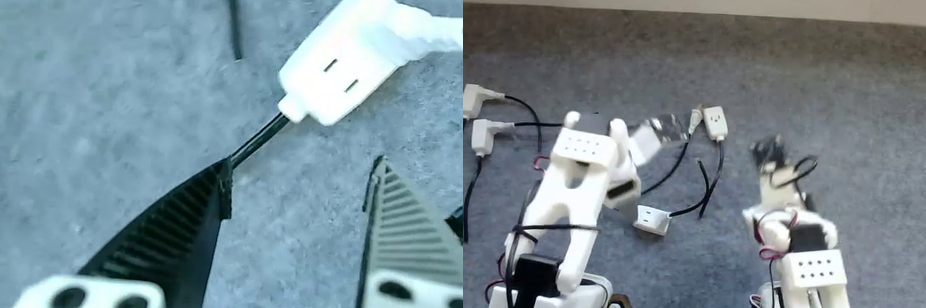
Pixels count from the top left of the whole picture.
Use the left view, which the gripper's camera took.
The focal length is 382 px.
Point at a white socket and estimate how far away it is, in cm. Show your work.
Location: (340, 67)
Edge pixels: (342, 0), (384, 79)
Span in pixels = sqrt((384 - 342)^2 + (79 - 0)^2) = 89 px
Physical span: about 3.3 cm
Depth = focal length * physical span / span in pixels = 382 * 3.3 / 89 = 14.2 cm
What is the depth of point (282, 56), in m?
0.16
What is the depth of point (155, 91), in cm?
16.4
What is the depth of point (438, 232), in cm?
9.3
